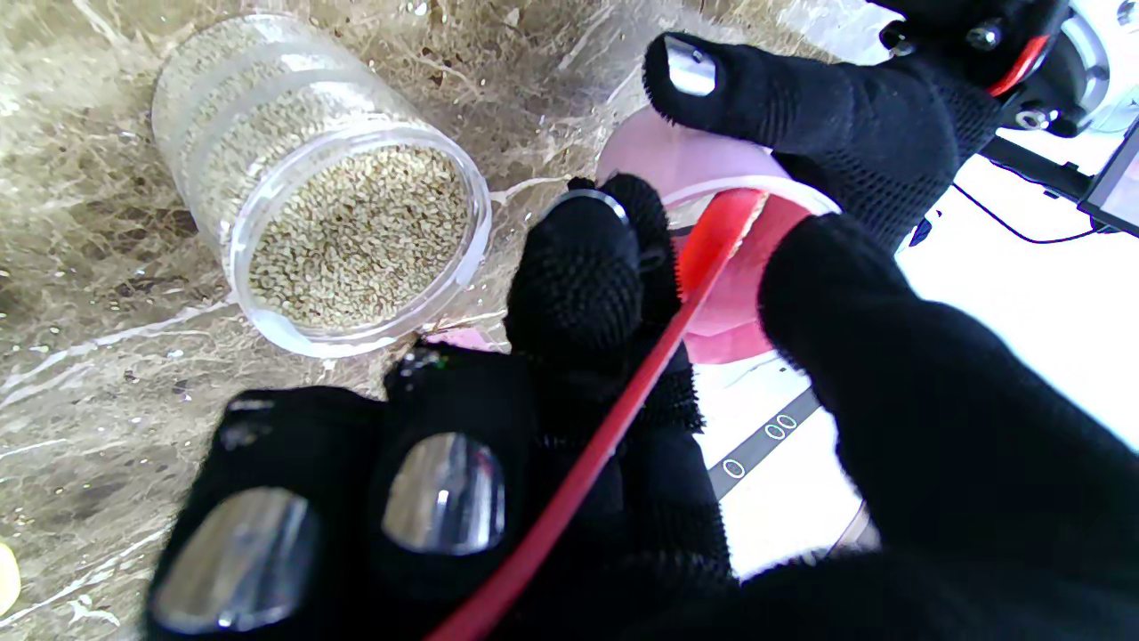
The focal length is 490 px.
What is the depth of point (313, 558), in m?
0.057
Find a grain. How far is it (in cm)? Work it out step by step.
Pixel: (358, 246)
Edges: (273, 310), (453, 164)
Apparent size = sqrt((453 - 273)**2 + (310 - 164)**2) = 232 px
True size ~ 7.1 cm
Distance = focal length * true size / apparent size = 490 * 7.1 / 232 = 15.0 cm
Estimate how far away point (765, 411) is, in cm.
78.5
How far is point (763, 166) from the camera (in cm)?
14.0
